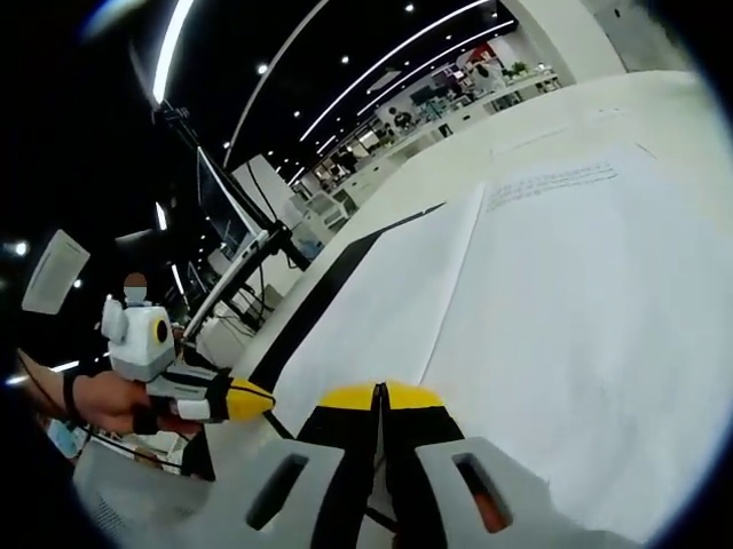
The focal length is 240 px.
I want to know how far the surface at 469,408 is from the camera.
Around 87 millimeters.

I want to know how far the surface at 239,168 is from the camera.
Around 3807 millimeters.

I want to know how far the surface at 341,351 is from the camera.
Around 194 millimeters.

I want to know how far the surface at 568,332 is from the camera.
Around 77 millimeters.

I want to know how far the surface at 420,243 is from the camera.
Around 251 millimeters.

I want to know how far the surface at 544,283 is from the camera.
Around 105 millimeters.

